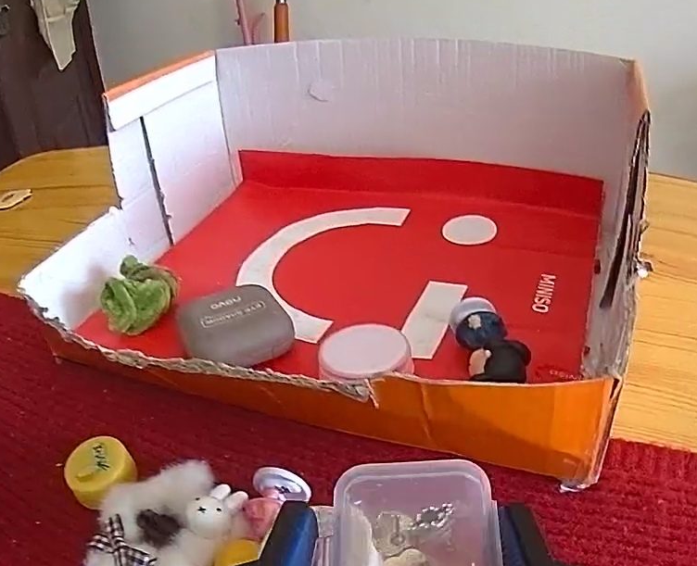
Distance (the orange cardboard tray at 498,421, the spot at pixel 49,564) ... 0.178 m.
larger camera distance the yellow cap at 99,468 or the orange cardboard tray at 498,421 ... The yellow cap.
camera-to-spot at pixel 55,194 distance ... 0.522 m.
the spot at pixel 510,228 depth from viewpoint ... 0.338 m.
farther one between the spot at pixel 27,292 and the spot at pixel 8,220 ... The spot at pixel 8,220.
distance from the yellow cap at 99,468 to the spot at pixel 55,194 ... 0.408 m.
